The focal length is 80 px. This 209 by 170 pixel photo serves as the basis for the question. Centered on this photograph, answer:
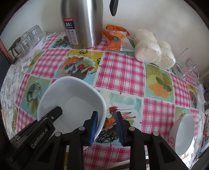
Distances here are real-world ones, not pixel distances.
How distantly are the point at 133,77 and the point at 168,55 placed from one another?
0.132m

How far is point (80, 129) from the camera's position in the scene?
0.073 meters

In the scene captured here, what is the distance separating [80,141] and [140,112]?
0.152 m

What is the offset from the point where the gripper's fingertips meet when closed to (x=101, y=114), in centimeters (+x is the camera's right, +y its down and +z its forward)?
(-0.7, -0.5, -2.0)

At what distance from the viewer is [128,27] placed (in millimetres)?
257

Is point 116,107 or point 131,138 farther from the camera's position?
point 116,107

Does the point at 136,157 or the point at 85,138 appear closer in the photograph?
the point at 136,157

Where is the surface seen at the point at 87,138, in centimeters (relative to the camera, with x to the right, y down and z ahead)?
(-1.7, 4.3, 6.6)

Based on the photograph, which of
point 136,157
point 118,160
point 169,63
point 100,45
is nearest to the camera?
point 136,157

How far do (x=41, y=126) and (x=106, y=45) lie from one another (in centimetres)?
27.7

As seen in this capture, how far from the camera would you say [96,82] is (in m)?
0.189

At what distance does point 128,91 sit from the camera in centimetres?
18.6

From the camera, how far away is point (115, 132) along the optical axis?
0.154 meters

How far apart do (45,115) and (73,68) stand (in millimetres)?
144

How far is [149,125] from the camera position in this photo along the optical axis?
0.160m

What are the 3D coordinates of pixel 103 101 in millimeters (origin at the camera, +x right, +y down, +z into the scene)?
(-3, 12, 111)

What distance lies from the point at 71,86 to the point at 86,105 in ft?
0.174

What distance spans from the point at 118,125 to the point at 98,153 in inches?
4.25

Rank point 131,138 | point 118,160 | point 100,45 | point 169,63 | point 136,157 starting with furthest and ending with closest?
point 100,45 > point 169,63 > point 118,160 > point 131,138 > point 136,157

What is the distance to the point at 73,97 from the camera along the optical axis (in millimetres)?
161

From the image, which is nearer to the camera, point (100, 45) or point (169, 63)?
point (169, 63)

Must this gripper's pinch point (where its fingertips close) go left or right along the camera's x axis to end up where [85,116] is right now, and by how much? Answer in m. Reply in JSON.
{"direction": "left", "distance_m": 0.043}

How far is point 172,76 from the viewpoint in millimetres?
218

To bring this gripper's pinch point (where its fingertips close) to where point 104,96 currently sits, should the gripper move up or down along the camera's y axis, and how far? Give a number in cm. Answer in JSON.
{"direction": "up", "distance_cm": 2.7}

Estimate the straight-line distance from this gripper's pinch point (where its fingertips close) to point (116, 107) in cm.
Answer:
4.8

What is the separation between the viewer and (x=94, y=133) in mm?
80

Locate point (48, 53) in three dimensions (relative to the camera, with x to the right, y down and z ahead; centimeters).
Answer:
(-21.4, -14.6, 21.9)
